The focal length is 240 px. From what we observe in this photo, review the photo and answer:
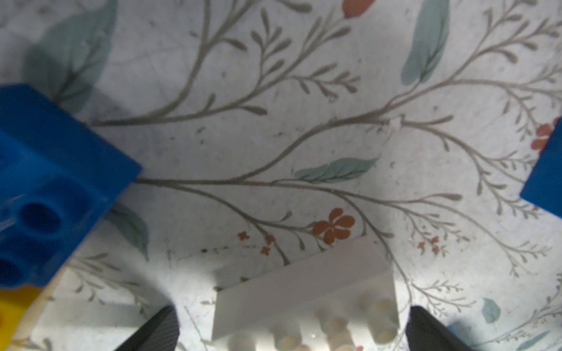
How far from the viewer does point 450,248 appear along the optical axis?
103mm

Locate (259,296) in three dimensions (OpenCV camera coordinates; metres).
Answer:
(-0.008, 0.041, 0.085)

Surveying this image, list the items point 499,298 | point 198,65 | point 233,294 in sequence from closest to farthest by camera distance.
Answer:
1. point 198,65
2. point 233,294
3. point 499,298

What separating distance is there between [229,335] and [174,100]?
0.227 feet

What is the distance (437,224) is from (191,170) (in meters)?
0.097

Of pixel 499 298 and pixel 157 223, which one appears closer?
pixel 157 223

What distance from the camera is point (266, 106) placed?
7.0 cm

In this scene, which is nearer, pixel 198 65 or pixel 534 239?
pixel 198 65

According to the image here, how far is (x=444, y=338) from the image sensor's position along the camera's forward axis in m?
0.071

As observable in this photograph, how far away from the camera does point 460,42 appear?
0.070 metres

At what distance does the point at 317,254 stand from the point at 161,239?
2.23 inches

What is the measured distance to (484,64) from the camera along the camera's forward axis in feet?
0.241

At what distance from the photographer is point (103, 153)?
0.208 ft

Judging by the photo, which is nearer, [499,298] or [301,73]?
[301,73]

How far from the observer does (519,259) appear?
11.3 centimetres

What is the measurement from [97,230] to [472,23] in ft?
0.419

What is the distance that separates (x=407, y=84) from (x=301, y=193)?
0.046 m

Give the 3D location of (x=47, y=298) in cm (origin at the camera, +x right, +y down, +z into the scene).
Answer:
(-7.9, 3.9, 8.3)

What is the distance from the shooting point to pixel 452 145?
83mm

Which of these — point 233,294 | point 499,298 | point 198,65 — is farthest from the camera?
point 499,298

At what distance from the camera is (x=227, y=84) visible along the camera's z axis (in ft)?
0.217

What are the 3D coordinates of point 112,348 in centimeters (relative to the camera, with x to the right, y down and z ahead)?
(-6.8, 6.5, 9.7)

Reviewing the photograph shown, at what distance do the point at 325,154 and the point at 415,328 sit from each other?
6.9cm
